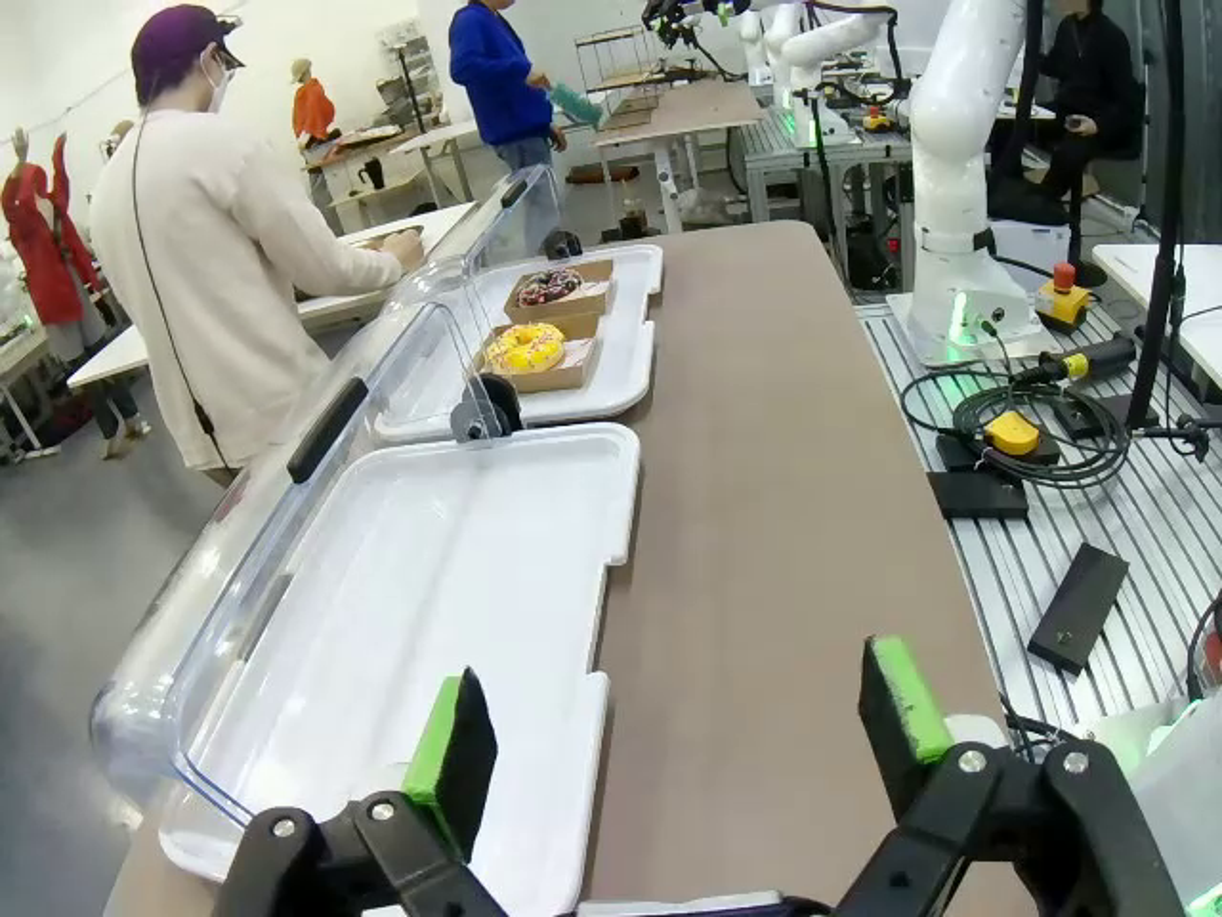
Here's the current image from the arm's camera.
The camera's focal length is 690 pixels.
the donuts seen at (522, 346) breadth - 0.10 m
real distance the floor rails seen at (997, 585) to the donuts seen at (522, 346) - 0.58 m
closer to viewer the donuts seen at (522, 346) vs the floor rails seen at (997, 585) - the floor rails
